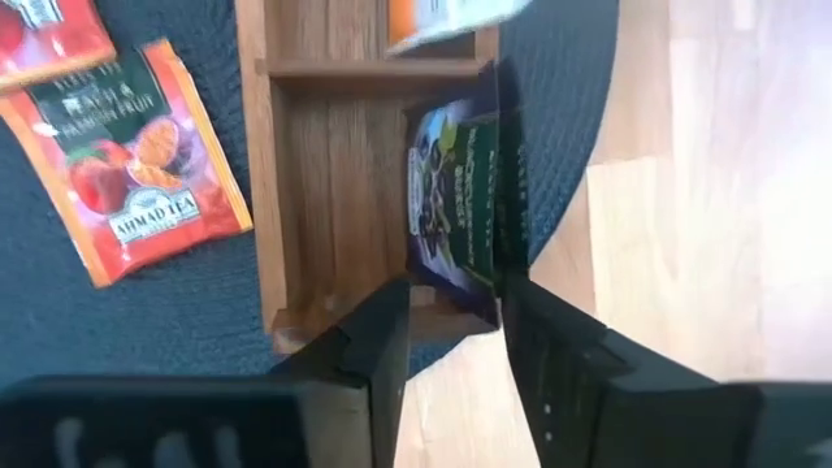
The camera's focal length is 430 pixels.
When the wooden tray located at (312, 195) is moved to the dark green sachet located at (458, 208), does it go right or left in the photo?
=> right
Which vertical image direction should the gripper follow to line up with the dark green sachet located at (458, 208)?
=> up
